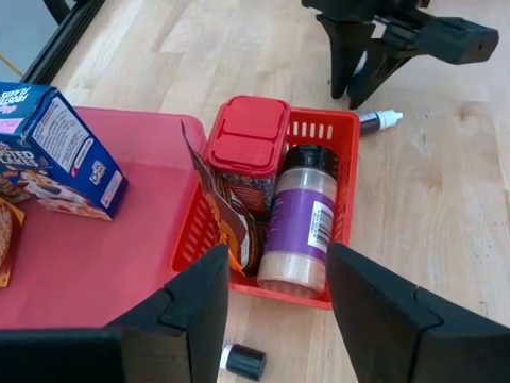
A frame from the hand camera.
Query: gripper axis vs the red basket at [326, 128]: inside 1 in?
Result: No
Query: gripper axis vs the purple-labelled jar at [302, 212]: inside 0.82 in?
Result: No
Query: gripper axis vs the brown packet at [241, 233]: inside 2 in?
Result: Yes
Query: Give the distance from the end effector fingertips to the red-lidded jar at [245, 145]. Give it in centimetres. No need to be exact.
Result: approx 13 cm
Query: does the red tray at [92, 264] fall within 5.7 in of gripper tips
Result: No
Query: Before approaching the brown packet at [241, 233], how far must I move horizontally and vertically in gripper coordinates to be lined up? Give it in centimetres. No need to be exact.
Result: Move 1 cm left and 3 cm down.
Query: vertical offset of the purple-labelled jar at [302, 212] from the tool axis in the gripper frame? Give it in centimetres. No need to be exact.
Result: Move 4 cm down.
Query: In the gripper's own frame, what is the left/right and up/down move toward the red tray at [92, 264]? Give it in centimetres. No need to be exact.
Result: Move 14 cm left and 10 cm down.
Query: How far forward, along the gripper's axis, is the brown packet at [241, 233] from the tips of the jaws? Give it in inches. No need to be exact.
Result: 3 in in the pointing direction.
